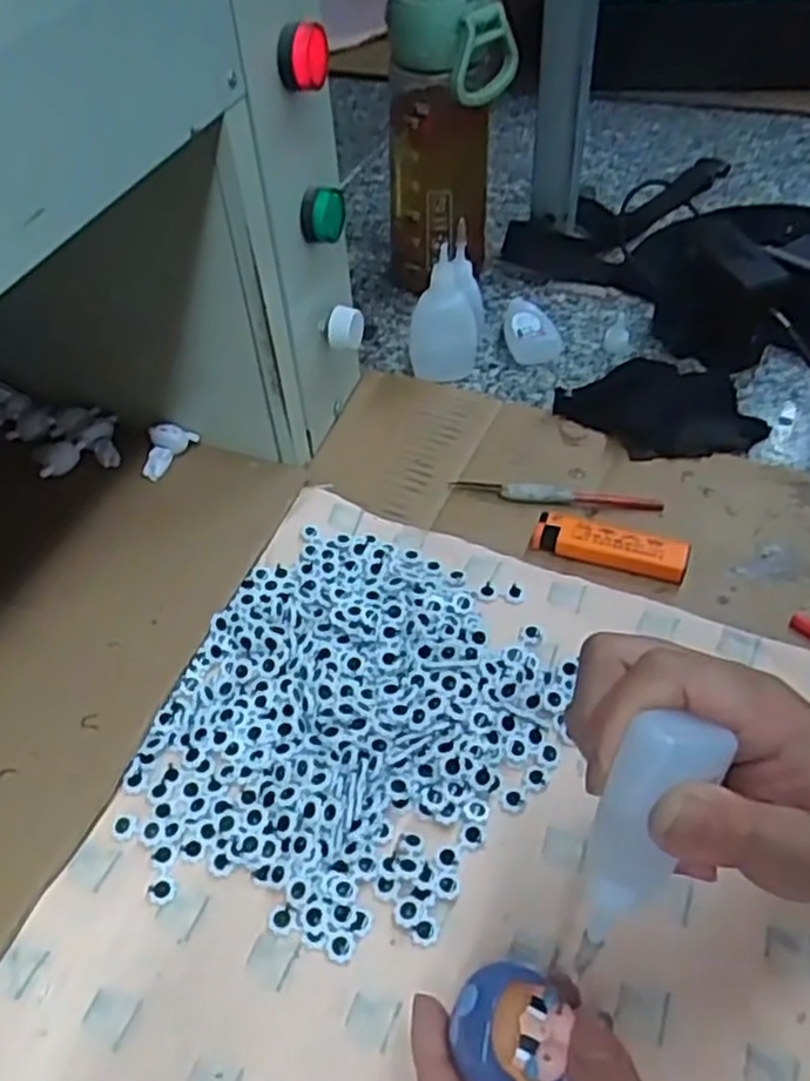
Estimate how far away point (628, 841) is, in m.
0.230
